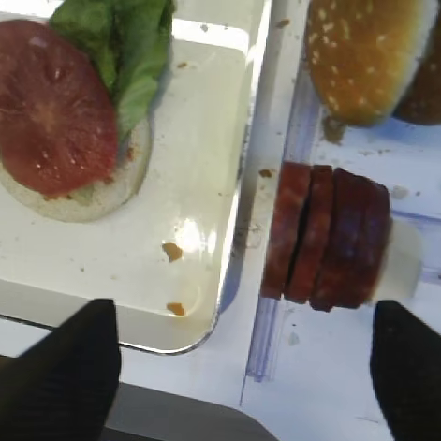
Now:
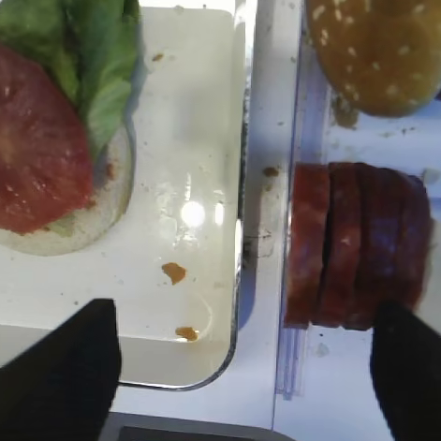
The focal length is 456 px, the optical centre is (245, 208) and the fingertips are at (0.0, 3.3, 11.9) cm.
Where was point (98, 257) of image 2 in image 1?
[108, 230]
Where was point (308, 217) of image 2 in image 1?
[289, 199]
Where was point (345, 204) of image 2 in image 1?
[320, 194]
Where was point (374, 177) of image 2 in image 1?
[347, 178]
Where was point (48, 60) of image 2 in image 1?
[94, 54]
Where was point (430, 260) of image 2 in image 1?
[386, 253]
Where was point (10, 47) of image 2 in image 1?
[66, 39]
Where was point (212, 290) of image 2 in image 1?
[203, 272]
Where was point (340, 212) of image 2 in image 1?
[316, 200]
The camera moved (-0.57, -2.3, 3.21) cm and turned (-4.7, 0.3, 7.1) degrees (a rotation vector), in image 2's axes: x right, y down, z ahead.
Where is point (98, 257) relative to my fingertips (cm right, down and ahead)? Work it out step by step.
In image 1: (108, 230)
Lens distortion: small
Corrected for the turn = (108, 230) rotated by (4.7, -0.3, -7.1) degrees = (107, 210)
Parallax in y = 210 - 257 = -47 px
Pixels from centre = 210 - 208 = 2 px
Depth = (focal length * move down - pixels from centre * move ahead) / parallax = (456 * (-2.3) - 2 * 3.21) / (-47) = (-1048.8 - 6.42) / (-47) = -1055.22 / (-47) = 22.5 cm
Right of the camera = (x - centre x) * depth / focal length = (98 - 245) * 22.5 / 456 = -7.3 cm
Down from the camera = (y - centre y) * depth / focal length = (257 - 208) * 22.5 / 456 = 2.4 cm
Offset = (right, down, depth) - fingertips = (-7.3, 2.4, 22.5) - (0.0, 3.3, 11.9) = (-7.3, -0.9, 10.6) cm
Between the fingers? no
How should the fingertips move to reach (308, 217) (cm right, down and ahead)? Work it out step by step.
In image 1: (289, 199)
Lens distortion: small
Corrected for the turn = (289, 199) rotated by (4.7, -0.3, -7.1) degrees = (283, 156)
Parallax in y = 156 - 217 = -61 px
Pixels from centre = 156 - 208 = -52 px
Depth = (focal length * move down - pixels from centre * move ahead) / parallax = (456 * (-2.3) - (-52) * 3.21) / (-61) = (-1048.8 - (-166.92)) / (-61) = -881.88 / (-61) = 14.5 cm
Right of the camera = (x - centre x) * depth / focal length = (308 - 245) * 14.5 / 456 = 2.0 cm
Down from the camera = (y - centre y) * depth / focal length = (217 - 208) * 14.5 / 456 = 0.3 cm
Offset = (right, down, depth) - fingertips = (2.0, 0.3, 14.5) - (0.0, 3.3, 11.9) = (2.0, -3.0, 2.6) cm
Between the fingers? no
